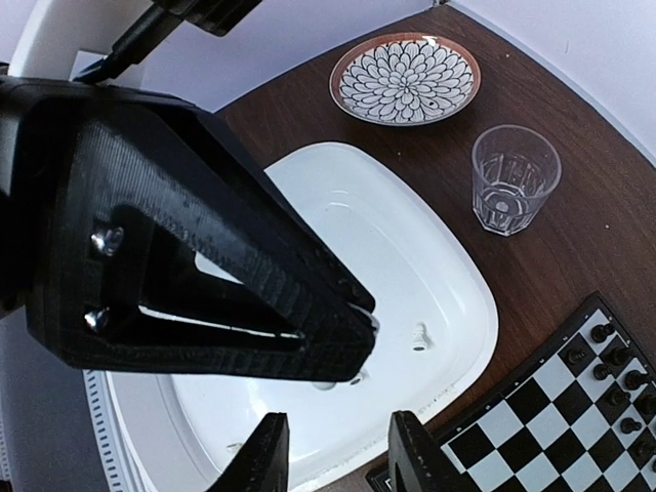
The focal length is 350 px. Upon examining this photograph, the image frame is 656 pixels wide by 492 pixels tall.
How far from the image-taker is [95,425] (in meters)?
0.357

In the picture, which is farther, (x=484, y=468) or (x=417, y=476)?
(x=484, y=468)

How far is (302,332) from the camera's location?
7.4 cm

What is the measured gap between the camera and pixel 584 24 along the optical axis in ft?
1.064

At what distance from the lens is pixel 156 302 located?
84 mm

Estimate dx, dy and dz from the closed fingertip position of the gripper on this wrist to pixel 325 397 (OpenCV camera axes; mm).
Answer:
(-9, 94, 222)

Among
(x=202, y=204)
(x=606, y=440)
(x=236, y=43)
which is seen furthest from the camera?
(x=236, y=43)

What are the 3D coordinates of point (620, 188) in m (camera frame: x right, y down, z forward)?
(0.348, -0.067, 0.318)

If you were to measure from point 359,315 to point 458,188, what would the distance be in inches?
13.14

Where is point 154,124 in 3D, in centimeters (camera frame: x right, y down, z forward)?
(-3.8, -2.5, 6.5)

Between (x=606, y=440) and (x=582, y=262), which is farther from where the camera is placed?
(x=582, y=262)

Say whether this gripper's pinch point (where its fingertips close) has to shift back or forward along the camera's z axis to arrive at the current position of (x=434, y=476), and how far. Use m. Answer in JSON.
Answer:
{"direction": "back", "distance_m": 0.033}

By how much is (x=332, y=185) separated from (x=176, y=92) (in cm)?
35.6

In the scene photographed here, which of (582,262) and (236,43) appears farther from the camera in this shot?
(236,43)

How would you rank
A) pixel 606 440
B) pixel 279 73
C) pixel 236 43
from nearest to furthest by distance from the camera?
1. pixel 606 440
2. pixel 236 43
3. pixel 279 73

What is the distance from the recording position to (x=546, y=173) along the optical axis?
11.10 inches

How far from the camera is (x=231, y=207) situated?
66 mm

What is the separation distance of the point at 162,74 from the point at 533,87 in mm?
581

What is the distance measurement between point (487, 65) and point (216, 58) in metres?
0.438

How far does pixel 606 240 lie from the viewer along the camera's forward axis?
11.86 inches

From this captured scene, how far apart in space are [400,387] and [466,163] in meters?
0.262

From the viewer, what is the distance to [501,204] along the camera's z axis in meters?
0.281

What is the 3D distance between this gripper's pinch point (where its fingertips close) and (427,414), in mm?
156

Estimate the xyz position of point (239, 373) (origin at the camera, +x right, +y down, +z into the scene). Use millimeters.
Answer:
(-23, 31, 78)

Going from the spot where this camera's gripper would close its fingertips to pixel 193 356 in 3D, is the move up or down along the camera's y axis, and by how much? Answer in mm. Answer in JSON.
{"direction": "up", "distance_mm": 28}

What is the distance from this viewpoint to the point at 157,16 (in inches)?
2.58

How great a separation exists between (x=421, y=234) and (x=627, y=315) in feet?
0.794
